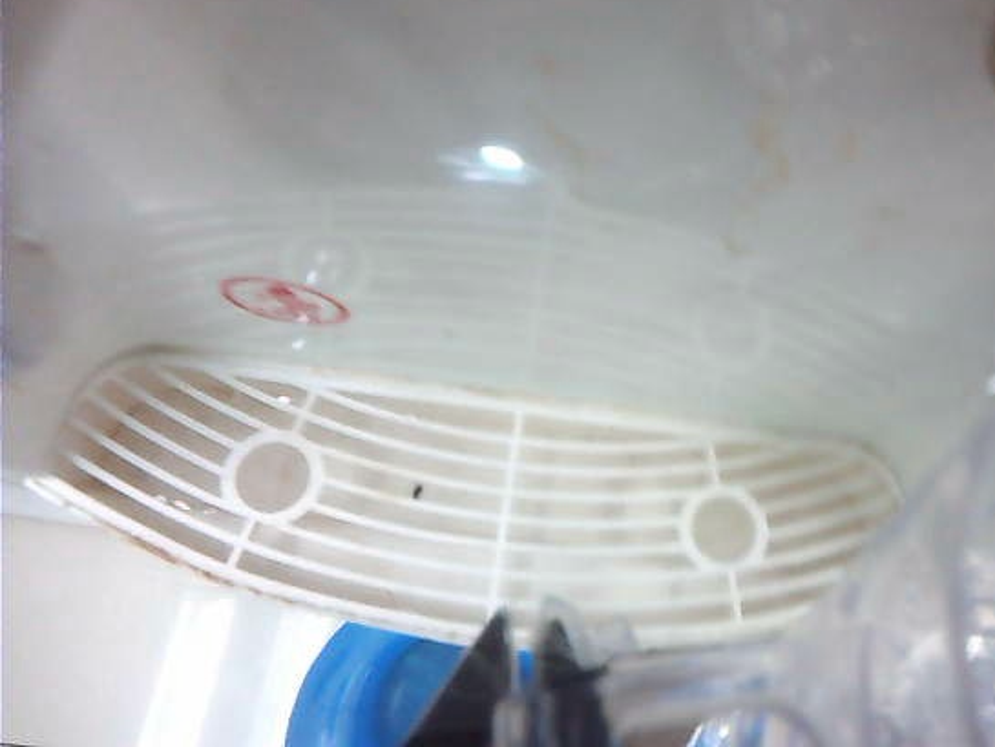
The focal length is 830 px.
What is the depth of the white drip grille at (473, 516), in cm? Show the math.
Real size ≈ 20.5 cm
Opposite edges: (62, 460), (843, 567)
Size in pixels = √((843 − 62)² + (567 − 460)²) = 788 px
Distance from the camera = focal length × real size ÷ size in pixels = 830 × 20.5 ÷ 788 = 21.6 cm
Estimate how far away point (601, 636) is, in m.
0.213
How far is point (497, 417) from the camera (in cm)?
22.7
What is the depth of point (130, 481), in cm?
20.9
